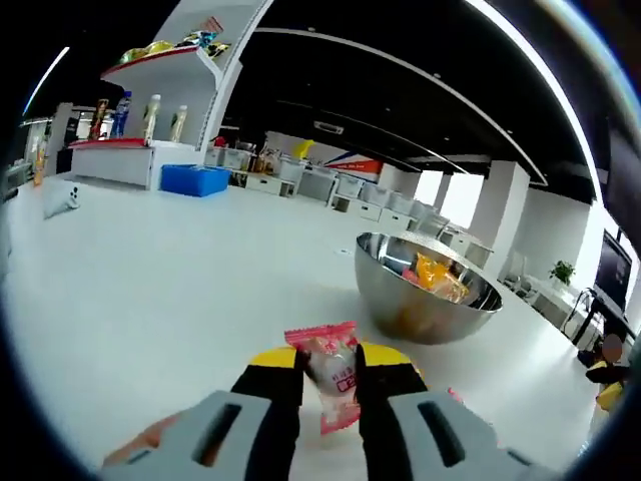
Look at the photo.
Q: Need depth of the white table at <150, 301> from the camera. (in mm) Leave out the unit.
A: 151
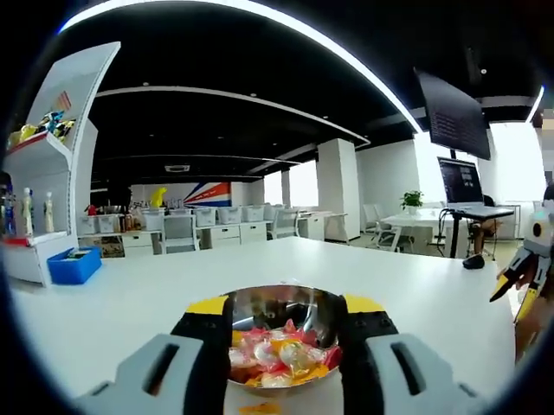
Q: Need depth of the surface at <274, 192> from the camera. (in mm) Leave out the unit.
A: 6029
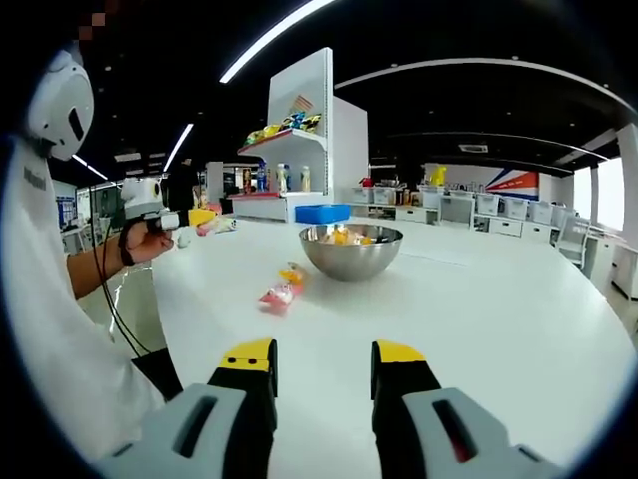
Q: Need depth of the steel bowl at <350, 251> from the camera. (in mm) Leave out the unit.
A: 315
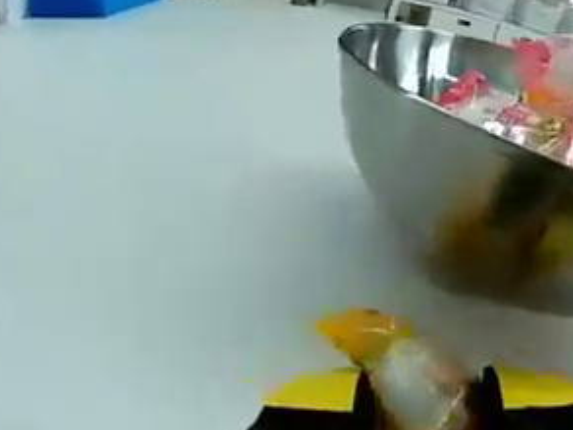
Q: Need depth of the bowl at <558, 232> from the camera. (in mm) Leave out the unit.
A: 82
